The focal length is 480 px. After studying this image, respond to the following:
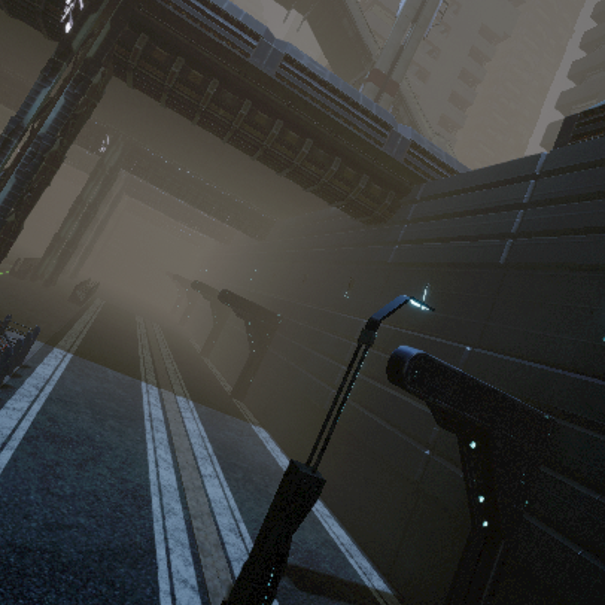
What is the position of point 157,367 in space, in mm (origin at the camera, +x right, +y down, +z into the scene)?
(-7173, 3032, 24487)

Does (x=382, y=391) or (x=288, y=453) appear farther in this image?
(x=288, y=453)

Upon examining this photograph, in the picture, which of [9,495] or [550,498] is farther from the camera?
[550,498]

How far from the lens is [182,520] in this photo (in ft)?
33.9

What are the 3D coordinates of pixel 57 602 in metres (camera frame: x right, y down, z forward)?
(-3.07, 3.72, 6.61)

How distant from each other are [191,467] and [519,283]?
982 centimetres

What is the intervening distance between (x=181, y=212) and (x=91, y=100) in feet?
108

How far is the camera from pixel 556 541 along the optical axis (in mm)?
8598

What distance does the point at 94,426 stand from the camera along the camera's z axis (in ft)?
42.5

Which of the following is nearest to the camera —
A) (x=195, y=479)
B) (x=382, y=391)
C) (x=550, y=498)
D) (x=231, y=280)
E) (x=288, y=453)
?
(x=550, y=498)

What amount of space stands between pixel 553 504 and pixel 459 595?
237cm

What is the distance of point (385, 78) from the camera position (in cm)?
2985

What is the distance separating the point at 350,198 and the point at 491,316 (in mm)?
8497

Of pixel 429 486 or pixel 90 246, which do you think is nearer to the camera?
pixel 429 486

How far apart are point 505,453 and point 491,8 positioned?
56835mm

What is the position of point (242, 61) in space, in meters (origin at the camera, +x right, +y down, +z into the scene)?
(-2.10, -8.47, 15.89)

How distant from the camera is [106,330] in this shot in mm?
28475

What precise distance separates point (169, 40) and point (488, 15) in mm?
48305

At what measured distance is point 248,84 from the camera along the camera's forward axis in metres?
16.5

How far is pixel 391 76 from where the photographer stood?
98.7ft

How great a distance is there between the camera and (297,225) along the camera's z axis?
106ft

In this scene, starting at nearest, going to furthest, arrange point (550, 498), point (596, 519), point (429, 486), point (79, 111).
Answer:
1. point (596, 519)
2. point (550, 498)
3. point (429, 486)
4. point (79, 111)

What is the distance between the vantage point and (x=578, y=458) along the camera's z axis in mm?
8771
